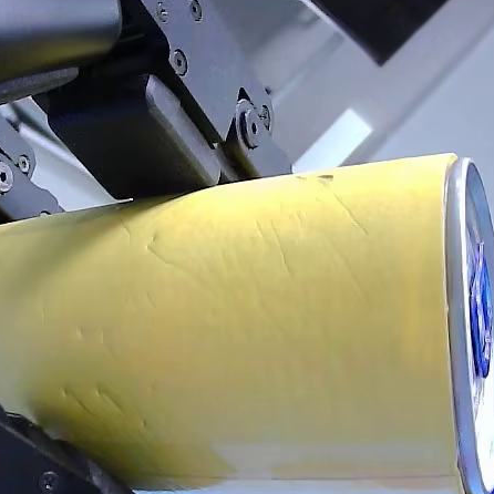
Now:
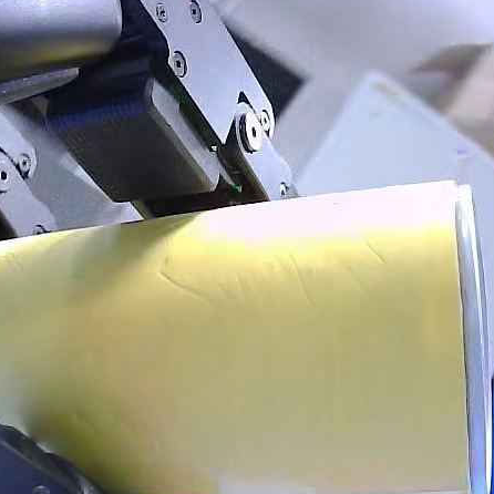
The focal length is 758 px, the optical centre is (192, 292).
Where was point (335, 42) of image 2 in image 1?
out of view
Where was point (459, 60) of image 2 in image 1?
out of view
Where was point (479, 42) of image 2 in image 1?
out of view
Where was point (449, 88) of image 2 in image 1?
out of view
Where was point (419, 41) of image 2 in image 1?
out of view
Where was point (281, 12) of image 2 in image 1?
out of view
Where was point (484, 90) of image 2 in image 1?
out of view
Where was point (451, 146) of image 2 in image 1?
out of view
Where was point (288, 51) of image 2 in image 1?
out of view
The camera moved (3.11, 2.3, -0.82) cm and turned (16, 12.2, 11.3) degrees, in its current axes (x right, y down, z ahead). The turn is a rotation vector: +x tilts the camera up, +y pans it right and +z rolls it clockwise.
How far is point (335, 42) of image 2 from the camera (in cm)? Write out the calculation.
Same point in image 1: out of view, so can't triangulate
Depth ≈ 265.1 cm
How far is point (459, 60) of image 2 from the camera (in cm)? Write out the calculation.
Same point in image 1: out of view, so can't triangulate
Depth ≈ 274.5 cm
